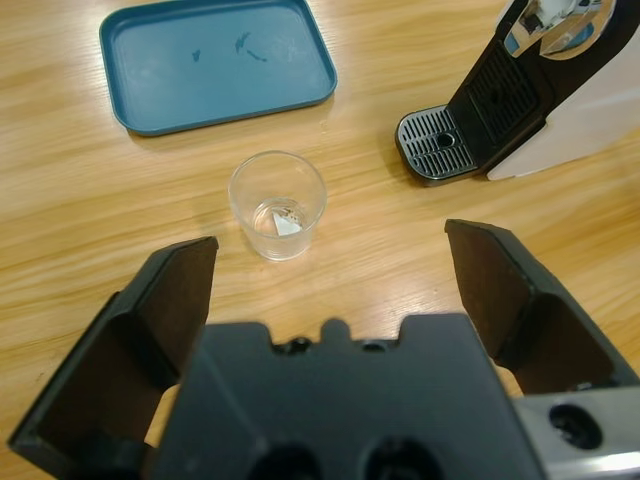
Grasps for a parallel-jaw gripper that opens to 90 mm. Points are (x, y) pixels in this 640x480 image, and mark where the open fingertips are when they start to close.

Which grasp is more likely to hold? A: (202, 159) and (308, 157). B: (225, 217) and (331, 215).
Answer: B

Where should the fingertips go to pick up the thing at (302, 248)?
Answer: [[223, 205], [331, 201]]

